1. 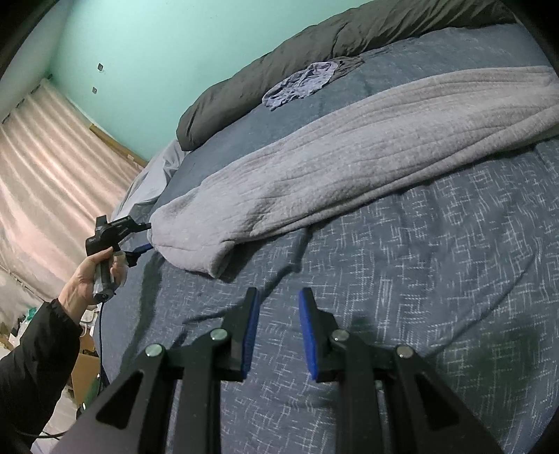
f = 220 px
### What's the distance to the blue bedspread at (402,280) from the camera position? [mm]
136

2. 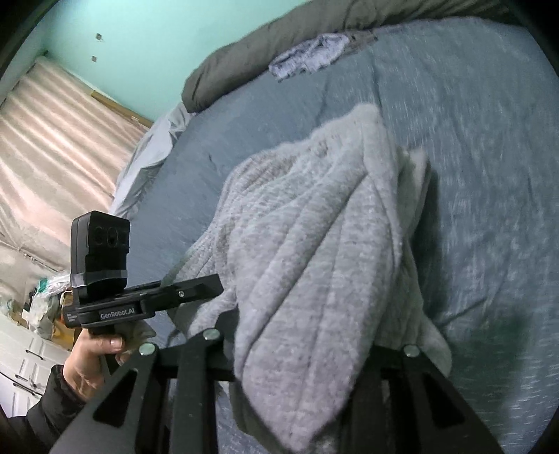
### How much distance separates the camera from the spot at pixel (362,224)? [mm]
84

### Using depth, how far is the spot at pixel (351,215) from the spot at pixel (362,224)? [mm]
7

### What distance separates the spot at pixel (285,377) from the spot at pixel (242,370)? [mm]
17

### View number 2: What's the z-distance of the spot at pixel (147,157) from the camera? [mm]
1059

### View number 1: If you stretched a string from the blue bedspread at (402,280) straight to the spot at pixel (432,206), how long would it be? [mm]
69

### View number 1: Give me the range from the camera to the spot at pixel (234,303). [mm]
228

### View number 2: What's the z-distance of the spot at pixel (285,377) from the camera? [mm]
59

